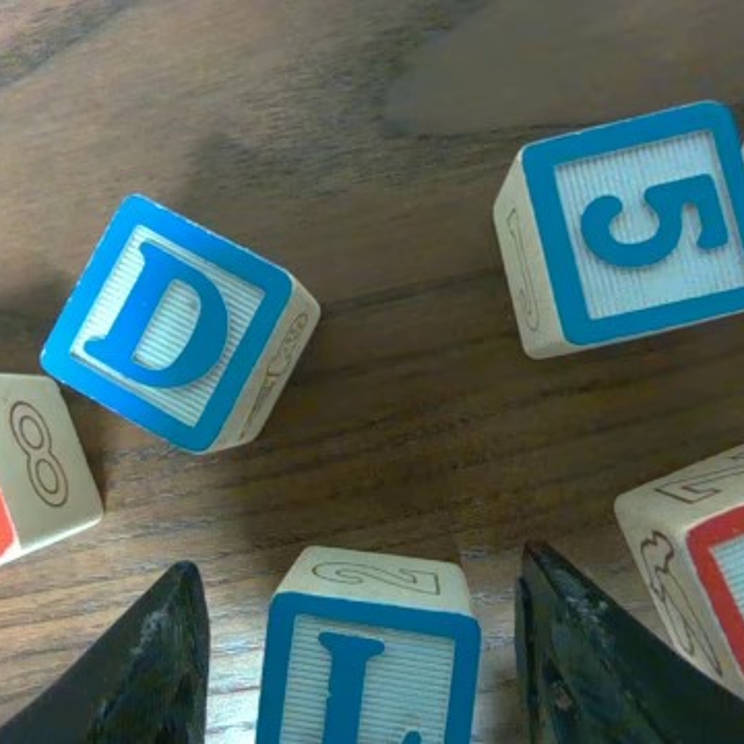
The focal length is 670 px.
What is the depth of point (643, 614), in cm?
11.8
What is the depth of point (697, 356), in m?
0.120
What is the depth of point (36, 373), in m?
0.131
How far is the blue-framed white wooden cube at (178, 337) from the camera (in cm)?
9.6
